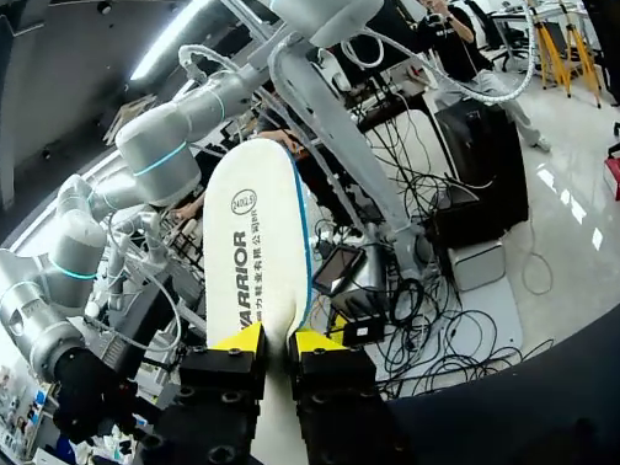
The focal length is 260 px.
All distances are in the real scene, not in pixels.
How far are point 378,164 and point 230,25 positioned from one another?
5.409m

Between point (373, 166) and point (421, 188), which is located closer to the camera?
point (373, 166)

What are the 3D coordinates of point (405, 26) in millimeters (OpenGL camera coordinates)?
(485, 956, -877)

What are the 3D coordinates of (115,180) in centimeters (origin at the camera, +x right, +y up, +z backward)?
(-41.6, 11.5, -43.8)

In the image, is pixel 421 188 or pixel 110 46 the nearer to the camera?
pixel 421 188

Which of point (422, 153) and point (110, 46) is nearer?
point (422, 153)

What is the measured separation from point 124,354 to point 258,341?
4.260ft

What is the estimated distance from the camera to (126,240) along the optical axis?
3.708ft

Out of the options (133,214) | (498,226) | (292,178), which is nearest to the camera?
(292,178)

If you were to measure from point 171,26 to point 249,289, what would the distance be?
3430 mm

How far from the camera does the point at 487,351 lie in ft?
2.394

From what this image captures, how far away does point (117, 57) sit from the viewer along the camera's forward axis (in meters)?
2.601

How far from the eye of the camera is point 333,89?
2.447 feet

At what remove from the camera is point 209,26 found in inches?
144.01

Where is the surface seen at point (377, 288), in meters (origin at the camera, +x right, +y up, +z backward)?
(0.285, -0.233, -1.054)

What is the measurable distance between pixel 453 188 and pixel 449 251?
327 millimetres

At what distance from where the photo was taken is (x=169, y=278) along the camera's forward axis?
1300 mm

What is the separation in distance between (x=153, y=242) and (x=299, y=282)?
186.8 cm

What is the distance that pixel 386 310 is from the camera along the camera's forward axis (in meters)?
1.126

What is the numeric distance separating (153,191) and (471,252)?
3.243ft

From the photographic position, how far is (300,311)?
10.8 centimetres

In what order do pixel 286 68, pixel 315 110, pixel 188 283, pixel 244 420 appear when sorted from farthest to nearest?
1. pixel 188 283
2. pixel 315 110
3. pixel 286 68
4. pixel 244 420

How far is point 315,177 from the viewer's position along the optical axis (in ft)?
4.909
